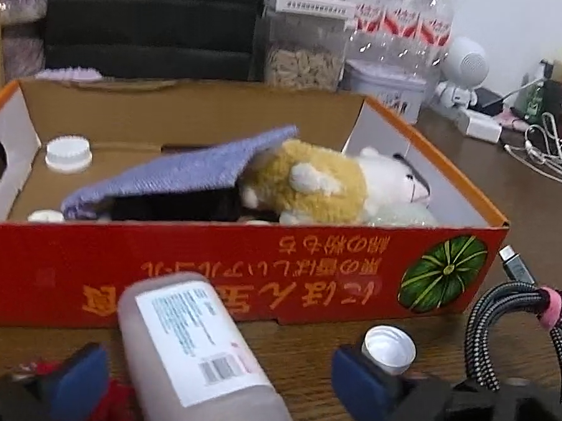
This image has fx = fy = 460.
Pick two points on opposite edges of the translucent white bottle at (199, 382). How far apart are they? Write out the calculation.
Real size ≈ 4.2 cm
Edges: (139, 401), (259, 364)
Size in the image = sqrt((259 - 139)^2 + (401 - 364)^2) = 126 px
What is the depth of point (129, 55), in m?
0.522
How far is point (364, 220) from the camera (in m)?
0.285
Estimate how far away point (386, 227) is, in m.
0.217
